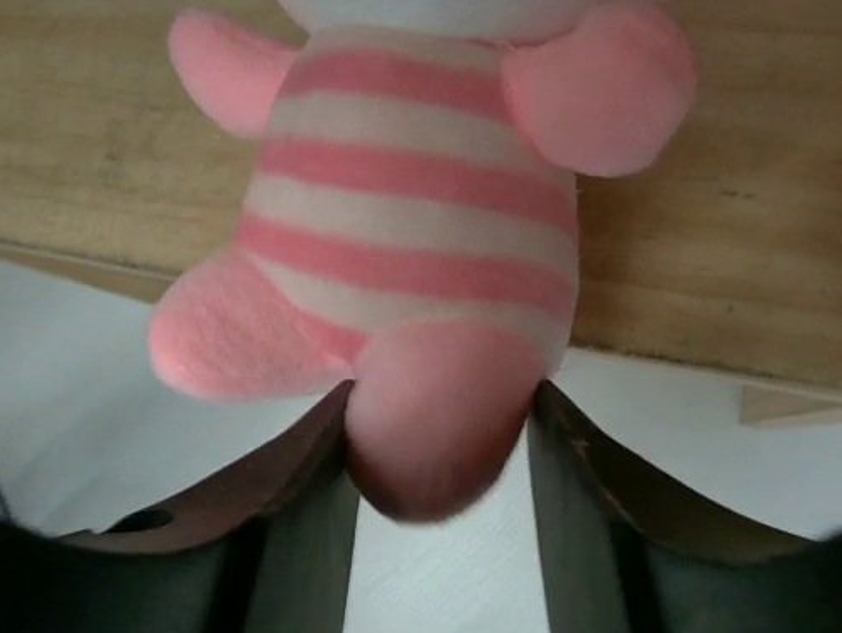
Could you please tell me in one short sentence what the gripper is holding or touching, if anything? The gripper has a pink leg of a plush toy between its fingers.
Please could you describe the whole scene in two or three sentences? A pink plush toy with a striped body lies on a wooden surface, with its head mostly out of view at the top. Two dark gripper fingers reach in from the bottom of the photo, on either side of one of its legs. Beyond the edge of the wood is a pale, plain surface.
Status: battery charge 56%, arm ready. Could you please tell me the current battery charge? The battery charge is 56%.
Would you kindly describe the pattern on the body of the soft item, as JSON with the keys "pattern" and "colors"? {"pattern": "horizontal stripes", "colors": ["pink", "off-white"]}
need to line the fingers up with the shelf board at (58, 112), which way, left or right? left
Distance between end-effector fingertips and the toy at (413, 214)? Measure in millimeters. around 44mm
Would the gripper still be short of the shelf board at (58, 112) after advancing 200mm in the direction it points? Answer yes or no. no
